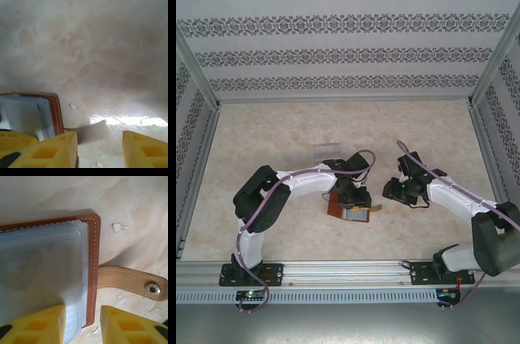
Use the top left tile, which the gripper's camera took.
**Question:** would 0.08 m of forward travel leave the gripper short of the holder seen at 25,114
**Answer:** no

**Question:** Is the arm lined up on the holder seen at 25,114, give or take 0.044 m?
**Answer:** no

